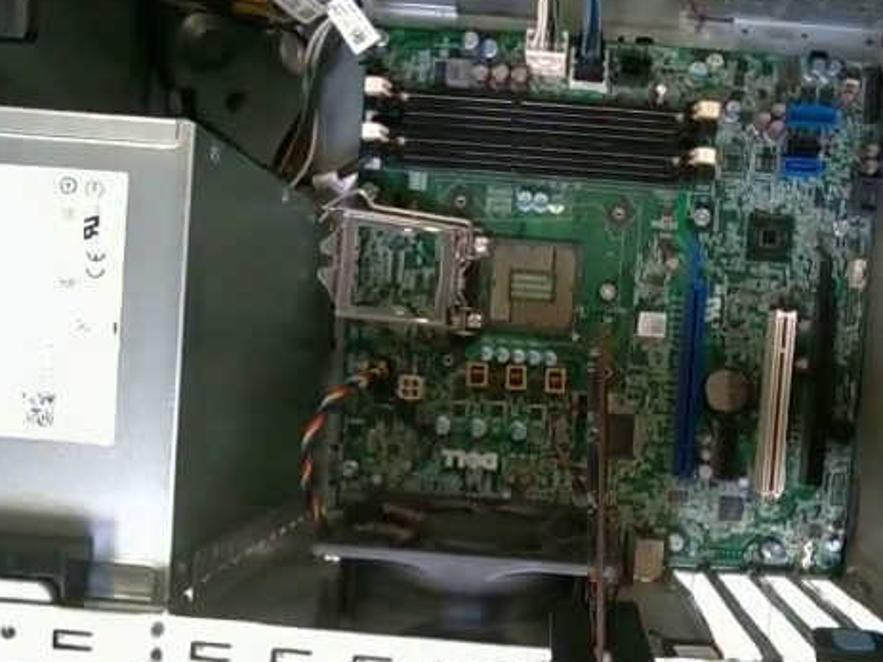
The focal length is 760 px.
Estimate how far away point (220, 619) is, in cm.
20.6
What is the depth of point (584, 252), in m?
0.355
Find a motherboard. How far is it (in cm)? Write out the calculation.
Location: (603, 269)
Edge pixels: (337, 283), (862, 317)
Apparent size = √((862 − 337)² + (317 − 283)²) = 526 px
Actual size ≈ 24.3 cm
Distance from the camera = focal length × actual size / apparent size = 760 × 24.3 / 526 = 35.1 cm
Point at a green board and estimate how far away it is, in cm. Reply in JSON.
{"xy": [632, 239], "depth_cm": 35.4}
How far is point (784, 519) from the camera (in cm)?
35.9
